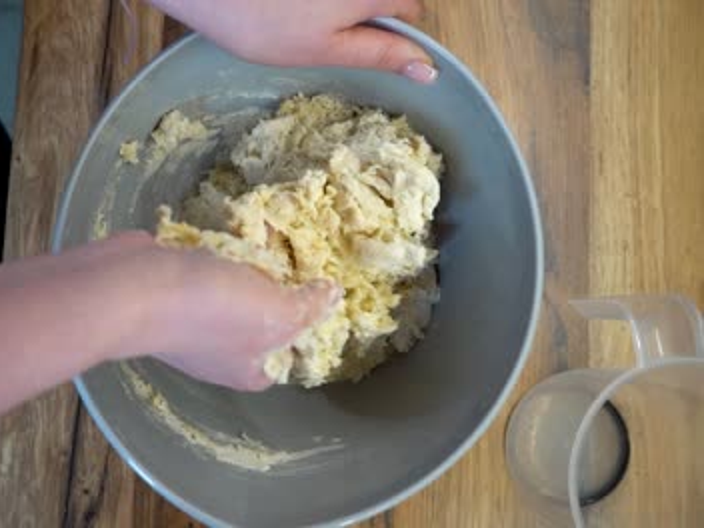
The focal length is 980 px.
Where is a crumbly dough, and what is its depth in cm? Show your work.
Location: (329, 227)
Edge pixels: (273, 117), (391, 353)
Apparent size = √((391 − 273)² + (353 − 117)²) = 264 px
Physical size ≈ 14.5 cm
Distance from the camera = focal length × physical size / apparent size = 980 × 14.5 / 264 = 53.8 cm
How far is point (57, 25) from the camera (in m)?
0.588
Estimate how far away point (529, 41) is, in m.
0.597
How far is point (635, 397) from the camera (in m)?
0.572
